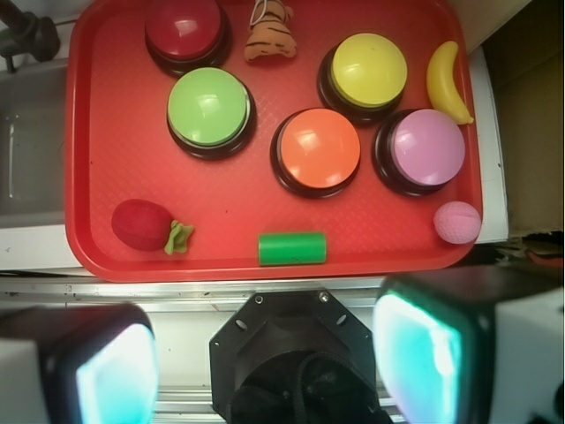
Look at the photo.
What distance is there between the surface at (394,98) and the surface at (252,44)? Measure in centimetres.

14.2 cm

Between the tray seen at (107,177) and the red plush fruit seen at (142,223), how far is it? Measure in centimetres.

7.8 cm

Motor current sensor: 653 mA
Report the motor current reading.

The motor current reading is 653 mA.

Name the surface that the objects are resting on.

A red plastic tray

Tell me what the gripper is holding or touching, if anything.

The gripper isn't visibly holding anything.

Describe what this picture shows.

A view from above a red tray holding five round push buttons in red, green, yellow, orange and purple, along with a banana-shaped toy, a red toy with a green top, a green cylinder, a pink ball and a small tiger-striped toy, with parts of a gripper at the bottom edge.

